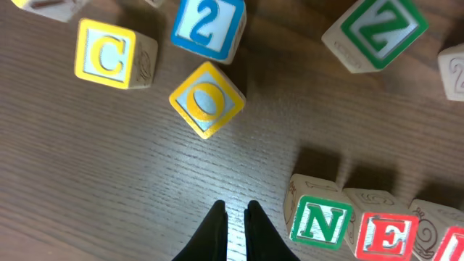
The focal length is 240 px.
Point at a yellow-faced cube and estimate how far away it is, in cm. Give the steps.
Location: (206, 100)
Edge pixels: (187, 78), (227, 121)
Apparent span = √((227 - 187)² + (121 - 78)²) = 59 px
Actual span ≈ 2.9 cm
Distance from the camera = focal length × actual span / apparent span = 240 × 2.9 / 59 = 11.8 cm
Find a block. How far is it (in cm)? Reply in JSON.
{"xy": [380, 25], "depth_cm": 10.8}
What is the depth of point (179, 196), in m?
0.167
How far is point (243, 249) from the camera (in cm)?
17.2
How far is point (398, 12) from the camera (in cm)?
10.6
